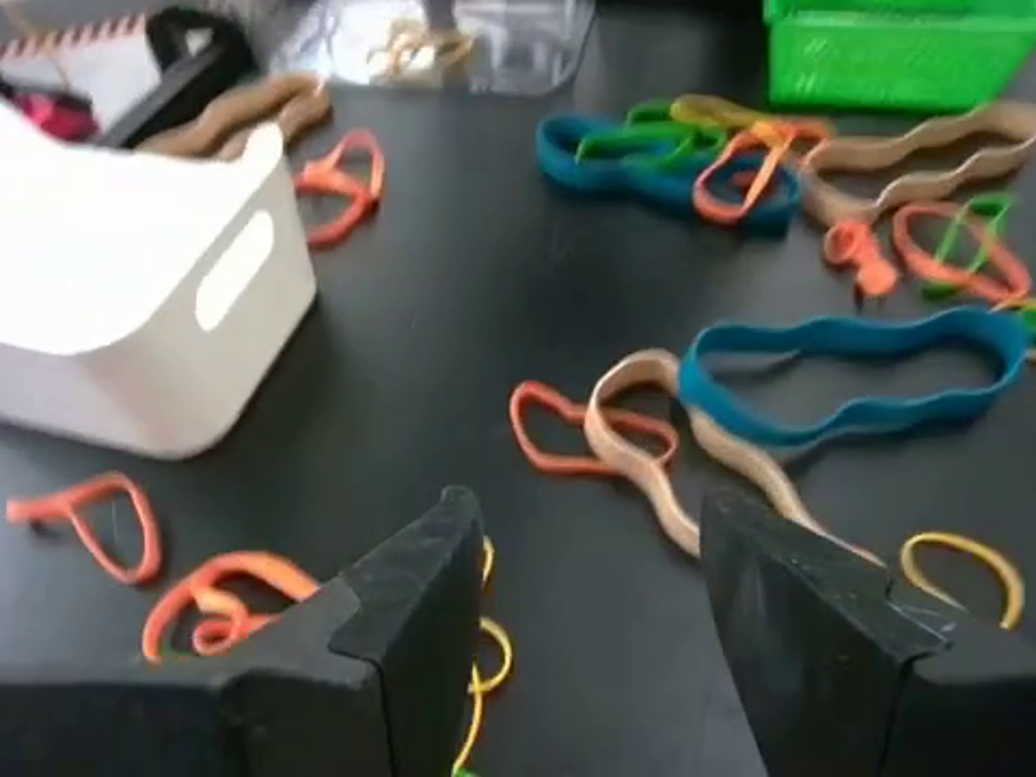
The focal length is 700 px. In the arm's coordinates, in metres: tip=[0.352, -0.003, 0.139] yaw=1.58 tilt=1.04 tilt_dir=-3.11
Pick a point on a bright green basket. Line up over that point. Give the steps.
Bright green basket: at (862, 52)
Spot straight below the gripper: (583, 748)
Error right in the image ~ 0.178 m
Error up in the image ~ 0.350 m
Image right, in the arm's axes = (cos(yaw), sin(yaw)) = (cos(1.58), sin(1.58)) = (-0.009, 1.000)
Image up, in the arm's axes = (-sin(yaw), cos(yaw)) = (-1.000, -0.009)
Move = error right * image right + error up * image up = 0.178 * (-0.009, 1.000) + 0.350 * (-1.000, -0.009) = (-0.352, 0.175) m
New position = tip + move = (0.352, -0.003) + (-0.352, 0.175) = (0.000, 0.172) m
Distance to move = sqrt((-0.352)**2 + 0.175**2) = 0.393 m
Lined up to begin with (within 0.02 m)? 0.393 >= 0.02, so no
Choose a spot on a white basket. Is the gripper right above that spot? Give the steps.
White basket: at (80, 303)
Spot straight below the gripper: (583, 748)
Error right in the image ~ -0.251 m
Error up in the image ~ 0.214 m
Image right, in the arm's axes = (cos(yaw), sin(yaw)) = (cos(1.58), sin(1.58)) = (-0.009, 1.000)
Image up, in the arm's axes = (-sin(yaw), cos(yaw)) = (-1.000, -0.009)
Move = error right * image right + error up * image up = -0.251 * (-0.009, 1.000) + 0.214 * (-1.000, -0.009) = (-0.212, -0.253) m
New position = tip + move = (0.352, -0.003) + (-0.212, -0.253) = (0.140, -0.256) m
Distance to move = sqrt((-0.212)**2 + (-0.253)**2) = 0.330 m
Lined up (within 0.02 m)? 0.330 >= 0.02, so no
